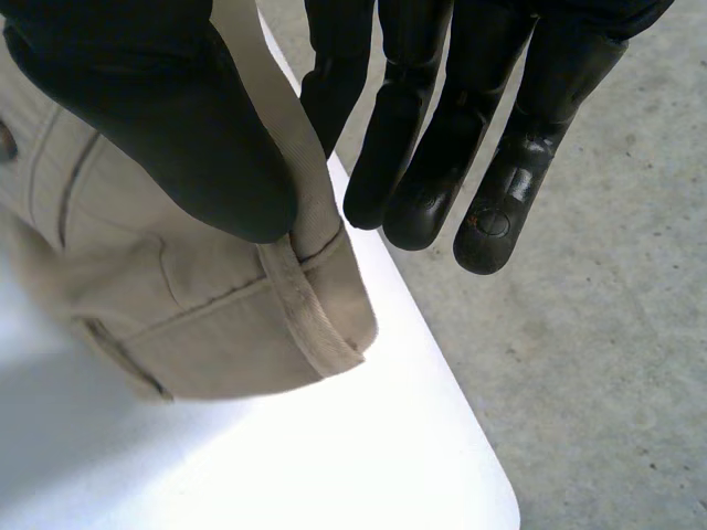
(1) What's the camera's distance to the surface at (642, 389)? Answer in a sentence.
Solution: The camera is 636mm from the surface at (642, 389).
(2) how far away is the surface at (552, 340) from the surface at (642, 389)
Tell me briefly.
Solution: Straight line: 137mm.
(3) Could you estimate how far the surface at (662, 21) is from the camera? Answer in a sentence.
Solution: The surface at (662, 21) sits about 590mm away.
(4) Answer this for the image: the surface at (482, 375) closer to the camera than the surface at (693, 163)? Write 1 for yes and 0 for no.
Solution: 0
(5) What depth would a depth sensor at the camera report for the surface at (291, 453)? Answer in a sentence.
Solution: I'd estimate 349mm.
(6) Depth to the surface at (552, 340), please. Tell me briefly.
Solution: Around 683mm.
